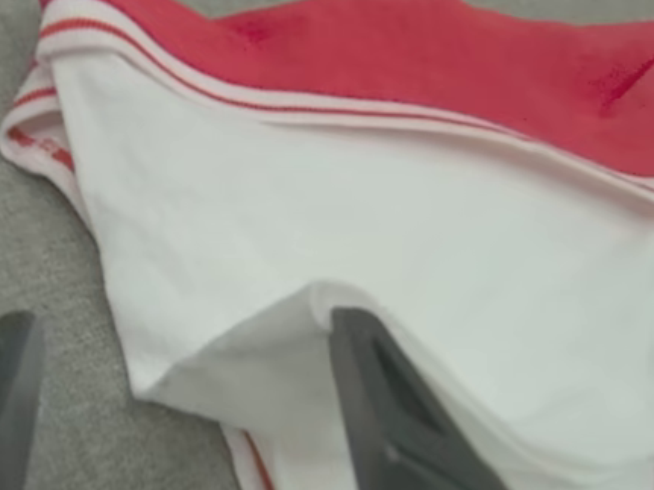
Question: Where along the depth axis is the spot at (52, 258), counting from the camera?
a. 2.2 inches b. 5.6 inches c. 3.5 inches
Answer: b

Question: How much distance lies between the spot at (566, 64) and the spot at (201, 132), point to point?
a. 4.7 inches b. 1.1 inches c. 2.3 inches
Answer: a

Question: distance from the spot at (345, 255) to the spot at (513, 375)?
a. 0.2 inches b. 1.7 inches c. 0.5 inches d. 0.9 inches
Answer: b

